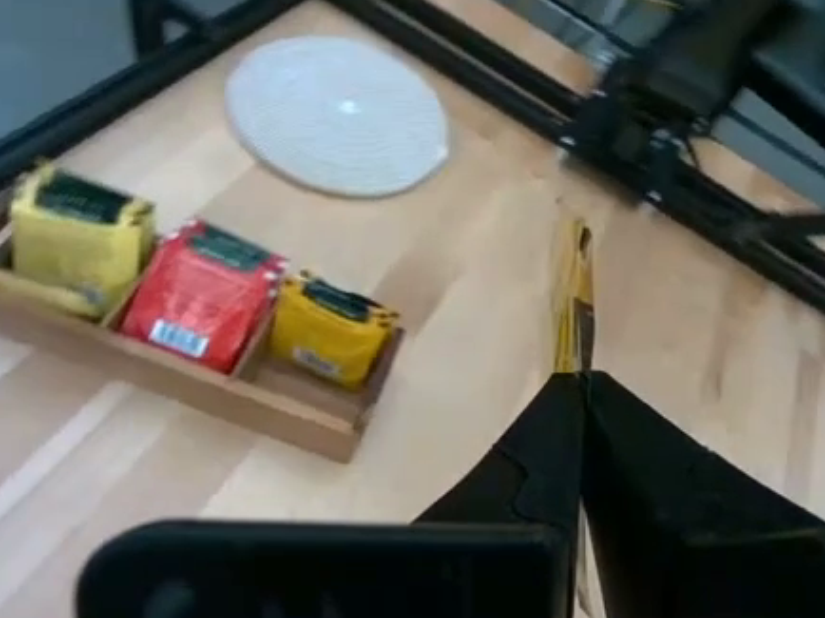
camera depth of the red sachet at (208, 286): 36.6 centimetres
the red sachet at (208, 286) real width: 6.9 centimetres
